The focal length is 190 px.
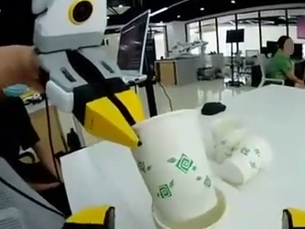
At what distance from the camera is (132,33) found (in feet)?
2.498

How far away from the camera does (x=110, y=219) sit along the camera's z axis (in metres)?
0.096

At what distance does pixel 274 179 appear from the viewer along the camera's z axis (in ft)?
0.957

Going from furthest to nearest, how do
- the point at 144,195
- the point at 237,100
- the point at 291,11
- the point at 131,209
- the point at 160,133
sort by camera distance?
the point at 291,11 → the point at 237,100 → the point at 144,195 → the point at 131,209 → the point at 160,133

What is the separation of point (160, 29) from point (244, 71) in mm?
2769

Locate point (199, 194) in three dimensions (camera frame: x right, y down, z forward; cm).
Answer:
(3.5, 6.4, 14.2)

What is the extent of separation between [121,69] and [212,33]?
5.179 meters

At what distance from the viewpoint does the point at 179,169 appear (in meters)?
0.139

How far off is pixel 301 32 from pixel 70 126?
3.393m

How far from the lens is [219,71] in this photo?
4.913m

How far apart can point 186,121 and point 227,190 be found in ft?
0.750

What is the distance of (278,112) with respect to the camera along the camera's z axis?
0.602 metres

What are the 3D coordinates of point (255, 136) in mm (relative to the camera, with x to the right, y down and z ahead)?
(196, 44, 329)

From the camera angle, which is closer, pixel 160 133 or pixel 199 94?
pixel 160 133

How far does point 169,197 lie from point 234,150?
0.746ft

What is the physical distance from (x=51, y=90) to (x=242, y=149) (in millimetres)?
306

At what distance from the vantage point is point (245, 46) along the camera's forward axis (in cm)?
492.3

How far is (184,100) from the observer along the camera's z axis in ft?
11.966

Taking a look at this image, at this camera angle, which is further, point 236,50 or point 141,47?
point 236,50

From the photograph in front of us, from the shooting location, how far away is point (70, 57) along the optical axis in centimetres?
18.7

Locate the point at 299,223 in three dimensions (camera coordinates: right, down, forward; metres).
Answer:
(0.071, 0.057, 0.065)

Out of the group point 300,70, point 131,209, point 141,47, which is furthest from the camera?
point 300,70

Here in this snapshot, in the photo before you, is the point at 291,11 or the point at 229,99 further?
the point at 291,11
